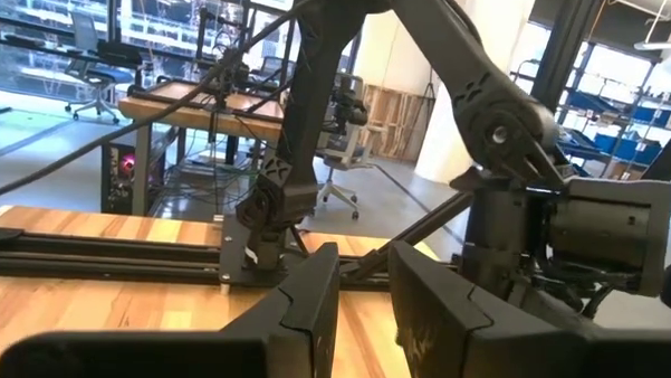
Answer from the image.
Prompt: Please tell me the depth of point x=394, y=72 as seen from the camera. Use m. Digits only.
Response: 4.96

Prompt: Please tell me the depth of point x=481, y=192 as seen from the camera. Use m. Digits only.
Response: 0.30

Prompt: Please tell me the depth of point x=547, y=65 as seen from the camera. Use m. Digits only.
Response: 0.51

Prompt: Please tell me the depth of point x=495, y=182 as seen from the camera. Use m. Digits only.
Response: 0.30

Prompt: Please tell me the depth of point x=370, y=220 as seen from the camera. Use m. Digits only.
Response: 3.10

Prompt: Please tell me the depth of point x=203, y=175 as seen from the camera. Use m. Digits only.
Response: 2.63

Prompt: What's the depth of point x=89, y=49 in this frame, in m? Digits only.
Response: 3.52

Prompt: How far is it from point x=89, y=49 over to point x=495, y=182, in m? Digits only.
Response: 4.33

